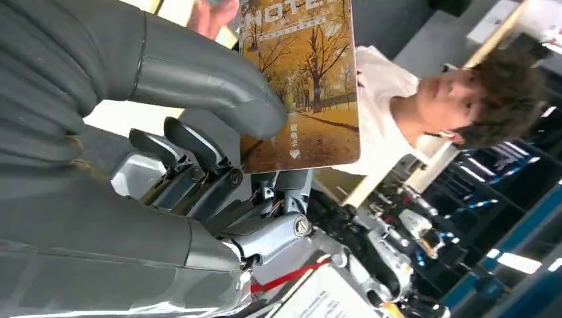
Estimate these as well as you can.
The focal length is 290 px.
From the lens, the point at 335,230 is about 71.6 in away.
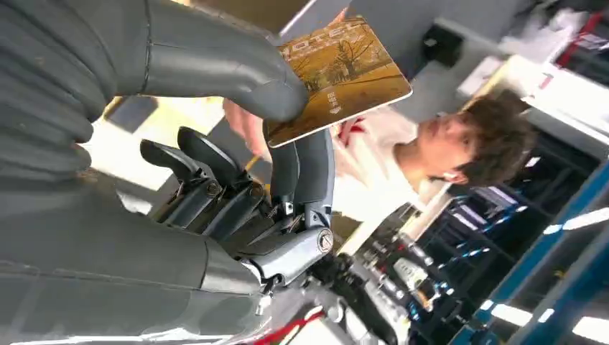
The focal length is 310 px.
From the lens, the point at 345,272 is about 76.6 in away.
